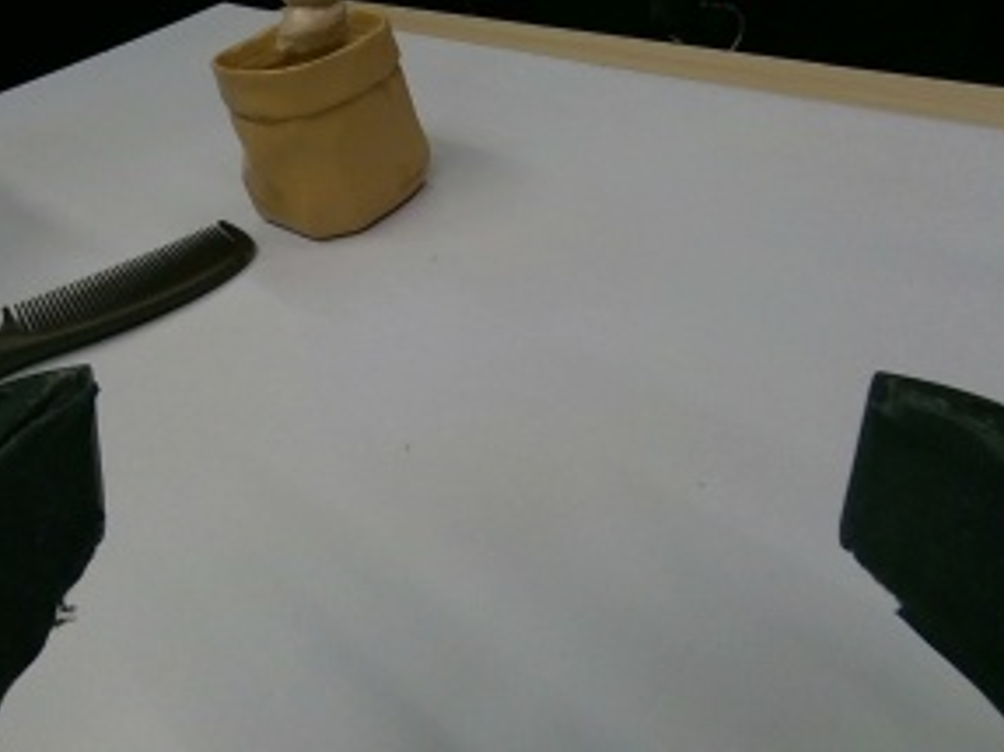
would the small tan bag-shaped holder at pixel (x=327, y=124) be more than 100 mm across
No.
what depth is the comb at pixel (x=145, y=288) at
About 31.6 cm.
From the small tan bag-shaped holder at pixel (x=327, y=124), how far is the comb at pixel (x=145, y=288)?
About 10.1 cm.
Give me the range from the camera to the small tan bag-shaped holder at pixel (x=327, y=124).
About 30.1 cm.
